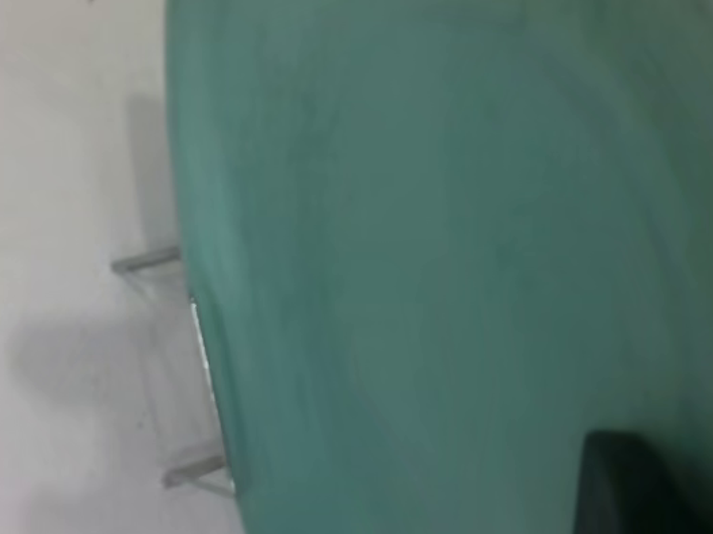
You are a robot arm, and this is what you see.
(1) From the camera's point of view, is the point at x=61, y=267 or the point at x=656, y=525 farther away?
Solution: The point at x=61, y=267.
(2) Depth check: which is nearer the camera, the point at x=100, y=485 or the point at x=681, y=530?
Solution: The point at x=681, y=530.
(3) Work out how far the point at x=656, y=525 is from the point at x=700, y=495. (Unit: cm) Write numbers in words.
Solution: Two centimetres.
